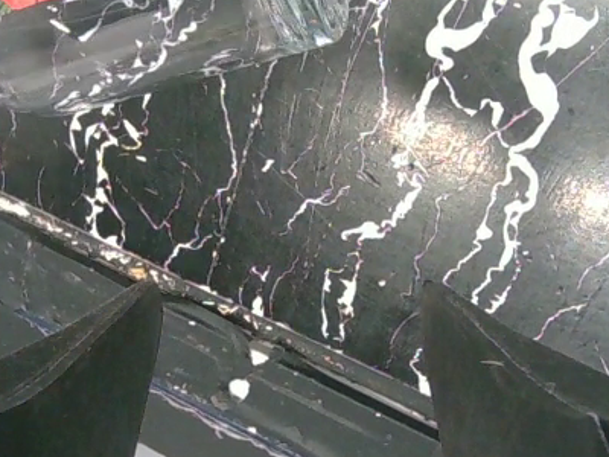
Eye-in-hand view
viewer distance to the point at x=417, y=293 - 12.4 in.
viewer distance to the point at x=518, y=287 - 11.6 in.
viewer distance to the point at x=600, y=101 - 10.0 in.
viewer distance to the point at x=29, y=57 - 7.8 in.
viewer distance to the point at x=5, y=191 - 15.0 in.
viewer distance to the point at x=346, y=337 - 13.3 in.
